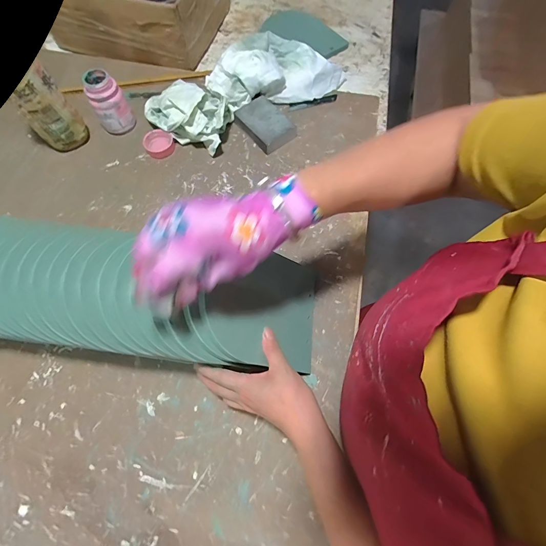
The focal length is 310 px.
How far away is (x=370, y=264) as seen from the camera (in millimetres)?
1445

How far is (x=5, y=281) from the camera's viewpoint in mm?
317

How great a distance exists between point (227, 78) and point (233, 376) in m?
0.506

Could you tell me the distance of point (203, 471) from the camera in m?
0.377

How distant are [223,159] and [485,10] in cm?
174.4

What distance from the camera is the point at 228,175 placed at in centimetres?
53.9

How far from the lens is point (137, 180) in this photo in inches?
21.10

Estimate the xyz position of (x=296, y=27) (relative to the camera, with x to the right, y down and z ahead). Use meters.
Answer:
(0.055, -0.578, 0.726)

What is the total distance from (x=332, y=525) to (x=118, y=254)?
342 millimetres

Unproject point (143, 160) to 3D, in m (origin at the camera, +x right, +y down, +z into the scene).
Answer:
(-0.232, -0.202, 0.553)

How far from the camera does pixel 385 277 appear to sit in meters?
1.449

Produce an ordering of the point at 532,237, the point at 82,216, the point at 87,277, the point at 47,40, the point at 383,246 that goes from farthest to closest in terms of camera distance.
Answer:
the point at 383,246 → the point at 47,40 → the point at 82,216 → the point at 87,277 → the point at 532,237

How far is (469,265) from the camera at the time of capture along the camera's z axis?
226mm

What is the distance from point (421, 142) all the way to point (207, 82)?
0.457 meters

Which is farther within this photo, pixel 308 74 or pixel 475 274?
pixel 308 74

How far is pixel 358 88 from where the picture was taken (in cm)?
65.3

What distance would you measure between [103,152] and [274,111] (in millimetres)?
320

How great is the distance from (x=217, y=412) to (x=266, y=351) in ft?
0.393

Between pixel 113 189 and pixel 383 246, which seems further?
pixel 383 246

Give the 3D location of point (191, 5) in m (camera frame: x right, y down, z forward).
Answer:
(-0.153, -0.502, 0.580)

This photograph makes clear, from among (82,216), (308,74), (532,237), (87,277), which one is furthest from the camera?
(308,74)

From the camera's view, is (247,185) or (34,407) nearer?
(34,407)

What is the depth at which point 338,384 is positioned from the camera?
41.3 centimetres
